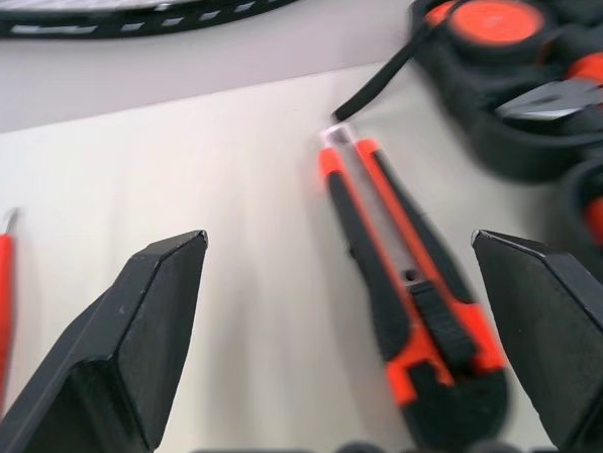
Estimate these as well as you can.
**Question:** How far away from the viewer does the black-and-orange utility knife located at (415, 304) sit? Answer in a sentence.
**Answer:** The camera is separated from the black-and-orange utility knife located at (415, 304) by 5.5 inches.

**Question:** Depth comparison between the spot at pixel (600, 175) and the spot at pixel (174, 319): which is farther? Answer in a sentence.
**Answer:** Ranking the spot at pixel (600, 175) and the spot at pixel (174, 319) by depth, the farther comes out as the spot at pixel (600, 175).

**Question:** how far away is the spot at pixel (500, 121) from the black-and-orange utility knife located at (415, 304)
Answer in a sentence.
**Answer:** The distance of the black-and-orange utility knife located at (415, 304) from the spot at pixel (500, 121) is about 3.8 inches.

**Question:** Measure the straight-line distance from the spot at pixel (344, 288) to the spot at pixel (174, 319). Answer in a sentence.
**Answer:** The direct distance between the spot at pixel (344, 288) and the spot at pixel (174, 319) works out to 3.6 inches.

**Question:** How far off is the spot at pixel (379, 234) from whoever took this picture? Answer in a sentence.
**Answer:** The z-distance from the camera to the spot at pixel (379, 234) is 6.3 inches.

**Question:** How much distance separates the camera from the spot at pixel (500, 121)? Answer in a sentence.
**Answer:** The estimated depth of the spot at pixel (500, 121) from the camera is 7.0 inches.

